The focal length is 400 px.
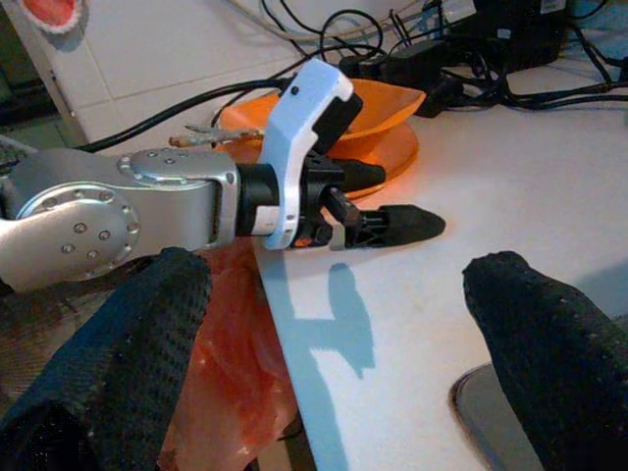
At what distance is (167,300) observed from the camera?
0.249 feet

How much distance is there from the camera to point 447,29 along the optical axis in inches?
22.88

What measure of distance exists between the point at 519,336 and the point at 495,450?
0.108 m

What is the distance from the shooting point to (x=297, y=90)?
23.6 cm

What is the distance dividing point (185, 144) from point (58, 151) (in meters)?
0.100

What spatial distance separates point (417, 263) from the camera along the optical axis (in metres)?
0.259

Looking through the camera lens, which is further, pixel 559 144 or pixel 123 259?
pixel 559 144

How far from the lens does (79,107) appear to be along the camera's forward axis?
2.090ft

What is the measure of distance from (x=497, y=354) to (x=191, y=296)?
6.9 centimetres

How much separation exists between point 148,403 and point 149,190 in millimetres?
143

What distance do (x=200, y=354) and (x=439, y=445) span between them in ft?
0.956

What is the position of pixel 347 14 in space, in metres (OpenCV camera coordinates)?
(0.055, -0.369, 0.657)

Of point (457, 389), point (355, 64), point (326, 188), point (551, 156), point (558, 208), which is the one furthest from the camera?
point (355, 64)

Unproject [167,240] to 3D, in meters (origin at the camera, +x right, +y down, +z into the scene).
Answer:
(-0.080, 0.004, 0.210)

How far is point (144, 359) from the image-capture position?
6.7cm

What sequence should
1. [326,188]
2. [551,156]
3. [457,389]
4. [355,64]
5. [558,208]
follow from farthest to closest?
[355,64] > [551,156] > [558,208] > [326,188] > [457,389]

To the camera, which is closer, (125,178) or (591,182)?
(125,178)

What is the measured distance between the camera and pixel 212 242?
0.232 meters

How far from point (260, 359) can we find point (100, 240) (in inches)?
9.56

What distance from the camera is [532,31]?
53.6cm

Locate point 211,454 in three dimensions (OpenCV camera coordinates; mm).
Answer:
(-108, 231, 406)

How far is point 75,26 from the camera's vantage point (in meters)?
0.580
